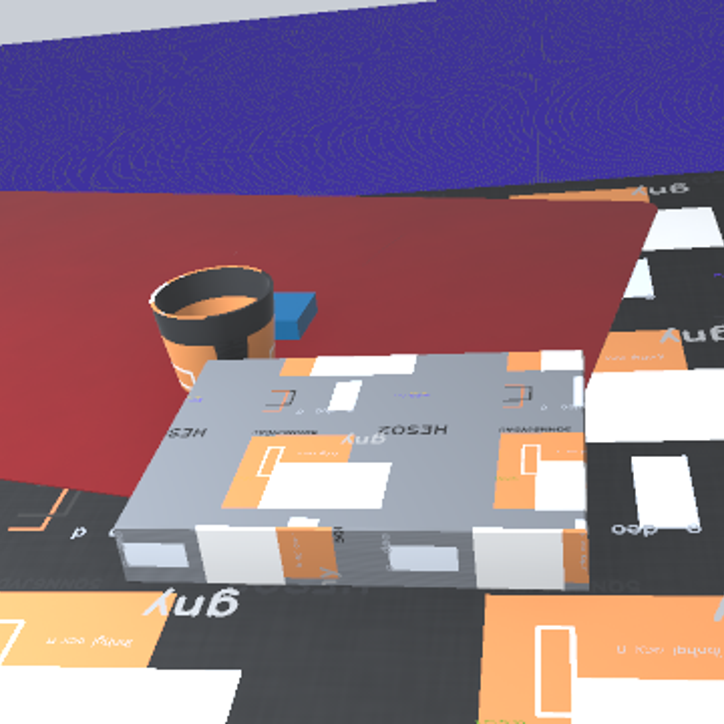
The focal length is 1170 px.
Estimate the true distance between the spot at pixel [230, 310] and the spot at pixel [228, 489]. 6.3 inches
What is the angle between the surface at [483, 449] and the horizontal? 0 deg
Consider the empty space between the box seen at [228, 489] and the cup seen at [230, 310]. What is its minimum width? 0.3 inches
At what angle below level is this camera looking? 28 deg
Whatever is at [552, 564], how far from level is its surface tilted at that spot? 90 deg
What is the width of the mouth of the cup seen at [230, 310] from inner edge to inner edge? 2.1 inches
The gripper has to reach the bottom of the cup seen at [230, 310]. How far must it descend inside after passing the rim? 1.6 inches
